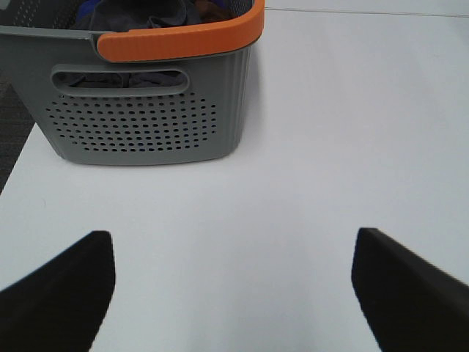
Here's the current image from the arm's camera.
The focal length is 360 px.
(1) In which lateral direction, left or right, does the basket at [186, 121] sit relative to the gripper? Reply in plain English.
Solution: The side of the gripper that the basket is on is the left.
(2) How deep is the basket relative to the fingertips, in the gripper's pointing direction? Give it in metres. Reply in plain English.
Solution: The approach-axis offset between the TCP and the basket is 0.267 m.
